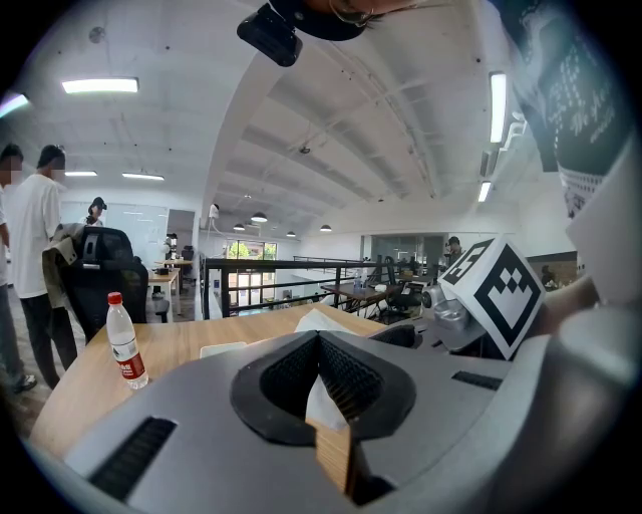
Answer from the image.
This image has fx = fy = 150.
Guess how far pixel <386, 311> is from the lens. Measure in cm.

About 280.4 cm.

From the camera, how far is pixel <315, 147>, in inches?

About 114.8 in.

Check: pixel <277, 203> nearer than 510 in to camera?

Yes.

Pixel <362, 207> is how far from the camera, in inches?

About 226.9 in.

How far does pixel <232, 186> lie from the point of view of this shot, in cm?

About 452.5 cm.

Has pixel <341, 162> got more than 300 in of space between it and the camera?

No.

